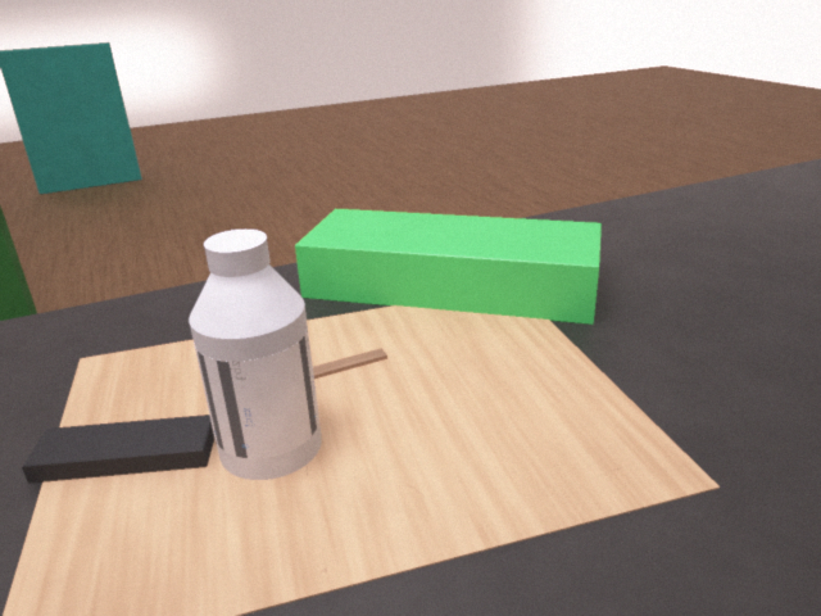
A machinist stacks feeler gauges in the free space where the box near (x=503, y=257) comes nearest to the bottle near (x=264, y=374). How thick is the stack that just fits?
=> 154 mm.
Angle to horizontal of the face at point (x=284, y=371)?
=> 90°.
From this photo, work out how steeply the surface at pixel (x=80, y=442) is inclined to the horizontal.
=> 0°.
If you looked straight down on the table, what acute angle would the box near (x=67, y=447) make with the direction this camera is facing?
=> 86°.
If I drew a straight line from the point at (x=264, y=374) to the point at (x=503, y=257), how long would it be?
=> 230 mm.
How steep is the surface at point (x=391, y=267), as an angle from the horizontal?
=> 90°.
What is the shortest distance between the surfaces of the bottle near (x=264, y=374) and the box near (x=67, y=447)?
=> 4 mm.
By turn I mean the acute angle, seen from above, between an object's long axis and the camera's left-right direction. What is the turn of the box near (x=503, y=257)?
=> 15°.
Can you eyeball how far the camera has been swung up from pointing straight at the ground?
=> 62°.
